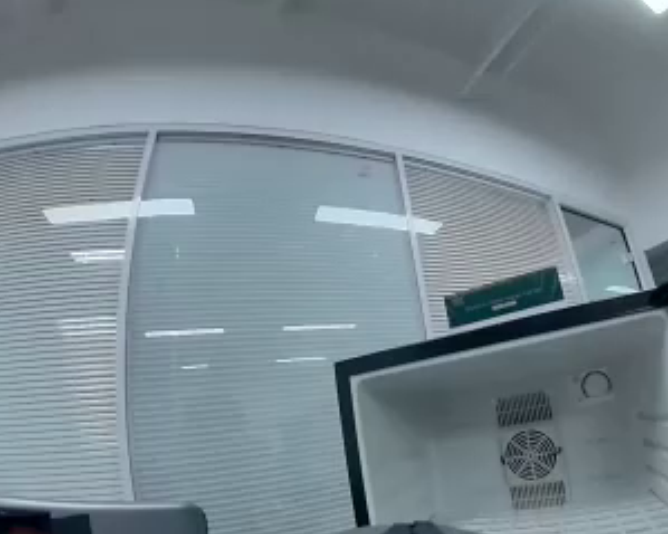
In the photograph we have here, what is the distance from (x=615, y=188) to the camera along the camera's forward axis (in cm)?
228.8

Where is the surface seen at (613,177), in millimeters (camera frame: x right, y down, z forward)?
(2296, -931, 2346)

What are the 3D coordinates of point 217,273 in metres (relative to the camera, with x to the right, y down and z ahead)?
(-0.424, 0.014, 1.269)

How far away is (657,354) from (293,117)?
68.63 inches

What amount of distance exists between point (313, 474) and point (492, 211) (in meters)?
1.585

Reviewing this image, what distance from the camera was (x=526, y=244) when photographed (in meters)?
1.716

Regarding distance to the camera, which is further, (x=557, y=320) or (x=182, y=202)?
(x=182, y=202)

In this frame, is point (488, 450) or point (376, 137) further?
point (376, 137)

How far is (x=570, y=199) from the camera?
2.011 meters

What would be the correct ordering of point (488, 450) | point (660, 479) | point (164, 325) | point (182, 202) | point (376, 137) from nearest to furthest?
1. point (660, 479)
2. point (488, 450)
3. point (164, 325)
4. point (182, 202)
5. point (376, 137)

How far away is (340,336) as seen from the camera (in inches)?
49.34

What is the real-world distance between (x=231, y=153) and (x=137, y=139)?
0.421 m

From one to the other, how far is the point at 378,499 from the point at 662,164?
10.186ft

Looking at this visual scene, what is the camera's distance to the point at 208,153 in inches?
59.47

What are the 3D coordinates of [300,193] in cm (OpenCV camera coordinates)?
(-14.5, -31.5, 151.4)

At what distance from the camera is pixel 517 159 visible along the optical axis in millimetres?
2022

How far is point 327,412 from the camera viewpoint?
3.643ft

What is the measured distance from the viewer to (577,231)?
198.0 cm

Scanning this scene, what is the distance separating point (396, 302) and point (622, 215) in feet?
7.413

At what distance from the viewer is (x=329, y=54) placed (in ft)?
6.607

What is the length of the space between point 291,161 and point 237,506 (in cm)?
138.0

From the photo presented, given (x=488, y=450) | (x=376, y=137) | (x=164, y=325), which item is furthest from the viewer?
(x=376, y=137)

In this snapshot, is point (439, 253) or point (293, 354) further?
point (439, 253)
